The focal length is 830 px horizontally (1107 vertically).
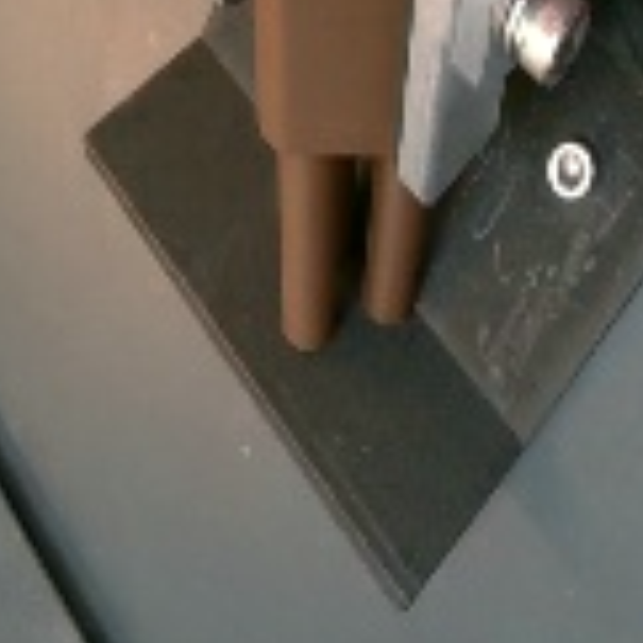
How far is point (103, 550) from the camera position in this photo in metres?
0.286

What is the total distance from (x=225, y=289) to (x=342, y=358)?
31 mm

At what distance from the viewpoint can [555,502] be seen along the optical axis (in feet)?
0.663

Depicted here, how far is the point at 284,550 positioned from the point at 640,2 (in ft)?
0.519

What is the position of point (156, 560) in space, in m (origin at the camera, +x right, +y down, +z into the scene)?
(-0.053, 0.057, 0.273)

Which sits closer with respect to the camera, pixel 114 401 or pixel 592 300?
pixel 592 300

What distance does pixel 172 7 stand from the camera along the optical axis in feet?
0.785

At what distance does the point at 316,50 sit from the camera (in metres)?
0.125

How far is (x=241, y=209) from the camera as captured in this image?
0.691 ft

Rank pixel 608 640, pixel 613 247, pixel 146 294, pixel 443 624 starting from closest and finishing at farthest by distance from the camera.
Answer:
pixel 613 247
pixel 608 640
pixel 443 624
pixel 146 294

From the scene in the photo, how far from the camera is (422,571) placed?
0.609 feet

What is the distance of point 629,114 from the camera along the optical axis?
0.173 metres

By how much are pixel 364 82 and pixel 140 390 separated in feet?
0.520

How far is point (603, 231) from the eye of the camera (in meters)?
0.180

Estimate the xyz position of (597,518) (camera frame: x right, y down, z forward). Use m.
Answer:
(0.064, 0.034, 0.197)

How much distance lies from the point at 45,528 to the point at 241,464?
0.305 ft

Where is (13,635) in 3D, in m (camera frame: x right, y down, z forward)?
(-0.103, 0.078, 0.282)

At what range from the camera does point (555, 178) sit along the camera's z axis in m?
0.176

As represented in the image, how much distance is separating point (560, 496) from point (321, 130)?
101 mm

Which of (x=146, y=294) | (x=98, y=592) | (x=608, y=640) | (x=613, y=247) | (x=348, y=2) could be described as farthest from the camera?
(x=98, y=592)

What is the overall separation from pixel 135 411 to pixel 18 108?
89mm
